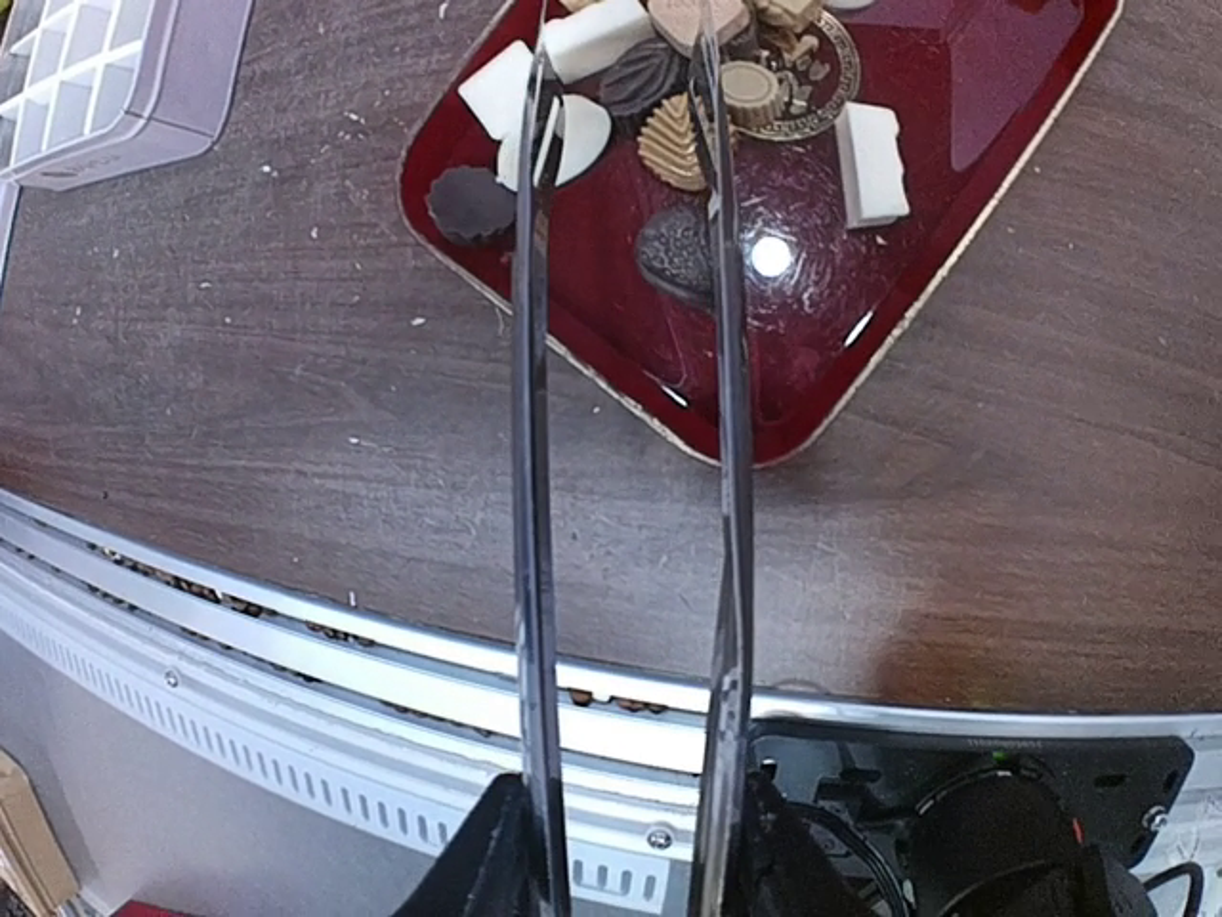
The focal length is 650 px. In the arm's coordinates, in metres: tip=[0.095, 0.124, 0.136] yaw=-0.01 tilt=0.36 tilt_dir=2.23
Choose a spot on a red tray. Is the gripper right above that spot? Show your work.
Red tray: at (978, 75)
Going straight down, the gripper lands at: (717, 562)
Offset right in the image: about 0.095 m
Offset up in the image: about 0.166 m
Image right, in the arm's axes = (cos(yaw), sin(yaw)) = (cos(-0.01), sin(-0.01)) = (1.000, -0.010)
Image up, in the arm's axes = (-sin(yaw), cos(yaw)) = (0.010, 1.000)
Move = offset right * image right + offset up * image up = 0.095 * (1.000, -0.010) + 0.166 * (0.010, 1.000) = (0.097, 0.165) m
Goal = tip + move = (0.095, 0.124) + (0.097, 0.165) = (0.192, 0.289) m
Length of the move = sqrt(0.097^2 + 0.165^2) = 0.191 m
Lined up (within 0.02 m)? 0.191 >= 0.02, so no
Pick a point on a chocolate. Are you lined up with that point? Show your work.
Chocolate: at (472, 209)
Going straight down, the gripper lands at: (717, 562)
Offset right in the image: about -0.072 m
Offset up in the image: about 0.118 m
Image right, in the arm's axes = (cos(yaw), sin(yaw)) = (cos(-0.01), sin(-0.01)) = (1.000, -0.010)
Image up, in the arm's axes = (-sin(yaw), cos(yaw)) = (0.010, 1.000)
Move = offset right * image right + offset up * image up = -0.072 * (1.000, -0.010) + 0.118 * (0.010, 1.000) = (-0.071, 0.119) m
Goal = tip + move = (0.095, 0.124) + (-0.071, 0.119) = (0.024, 0.243) m
Length of the move = sqrt((-0.071)^2 + 0.119^2) = 0.139 m
Lined up (within 0.02 m)? 0.139 >= 0.02, so no
